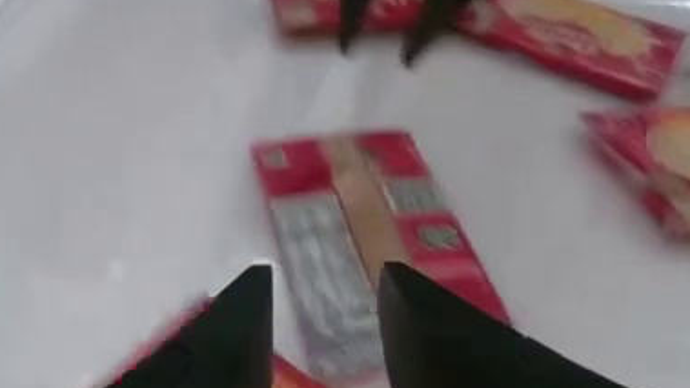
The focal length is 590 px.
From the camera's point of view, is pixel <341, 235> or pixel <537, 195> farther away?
Given pixel <537, 195> and pixel <341, 235>, the farther one from the lens is pixel <537, 195>.
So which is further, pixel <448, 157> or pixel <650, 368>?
Checking pixel <448, 157> against pixel <650, 368>, the farther from the camera turns out to be pixel <448, 157>.
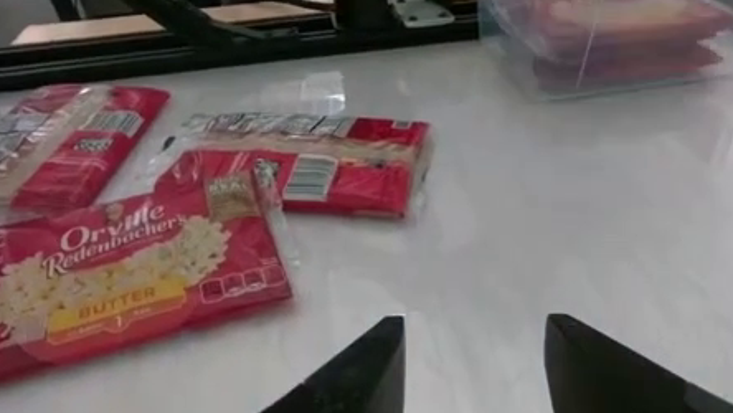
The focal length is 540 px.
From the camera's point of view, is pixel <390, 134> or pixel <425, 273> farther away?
Given pixel <425, 273> and pixel <390, 134>, the farther one from the lens is pixel <390, 134>.
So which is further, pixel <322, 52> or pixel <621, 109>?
Checking pixel <322, 52> against pixel <621, 109>, the farther from the camera turns out to be pixel <322, 52>.
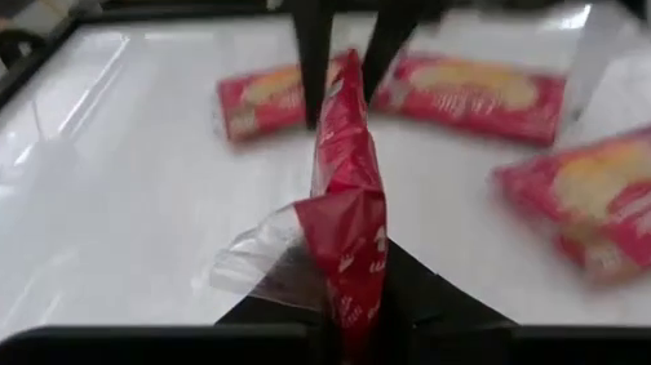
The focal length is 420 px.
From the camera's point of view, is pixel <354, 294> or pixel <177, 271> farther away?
Given pixel <177, 271> and pixel <354, 294>, the farther one from the lens is pixel <177, 271>.
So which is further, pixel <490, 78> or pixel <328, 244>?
Checking pixel <490, 78> against pixel <328, 244>, the farther from the camera turns out to be pixel <490, 78>.
